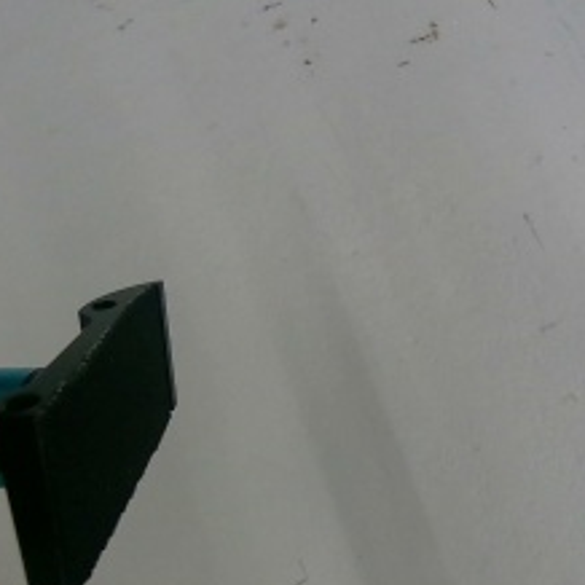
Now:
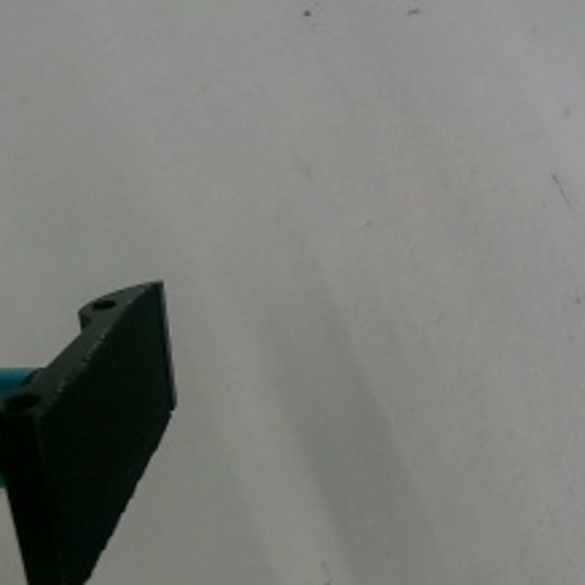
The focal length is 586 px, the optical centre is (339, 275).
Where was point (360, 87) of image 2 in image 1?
[353, 129]
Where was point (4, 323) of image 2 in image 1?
[20, 330]
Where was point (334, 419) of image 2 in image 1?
[316, 430]
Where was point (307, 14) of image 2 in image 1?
[307, 63]
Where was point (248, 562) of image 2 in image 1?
[231, 558]
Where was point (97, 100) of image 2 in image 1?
[116, 133]
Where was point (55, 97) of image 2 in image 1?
[78, 129]
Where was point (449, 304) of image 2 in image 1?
[426, 328]
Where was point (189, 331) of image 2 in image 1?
[188, 344]
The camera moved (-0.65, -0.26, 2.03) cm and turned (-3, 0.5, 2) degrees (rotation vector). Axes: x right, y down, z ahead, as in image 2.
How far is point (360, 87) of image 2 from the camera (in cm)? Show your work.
In image 1: (353, 129)
Lens distortion: small
With the camera's turn undone = (353, 129) rotated by (3, -0.5, -2) degrees = (342, 96)
Parallax in x = 342 - 360 = -18 px
Pixels from centre = 342 - 339 = 3 px
Depth = (focal length × move right - pixels from centre × move ahead) / parallax = (586 × (-0.65) - 3 × 2.03) / (-18) = (-380.9 - 6.09) / (-18) = -386.99 / (-18) = 21.5 cm
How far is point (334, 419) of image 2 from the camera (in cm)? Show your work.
In image 1: (316, 430)
Lens distortion: small
With the camera's turn undone = (316, 430) rotated by (3, -0.5, -2) degrees = (316, 398)
Parallax in y = 398 - 419 = -21 px
Pixels from centre = 398 - 275 = 123 px
Depth = (focal length × move down - pixels from centre × move ahead) / parallax = (586 × (-0.26) - 123 × 2.03) / (-21) = (-152.36 - 249.69) / (-21) = -402.05 / (-21) = 19.1 cm
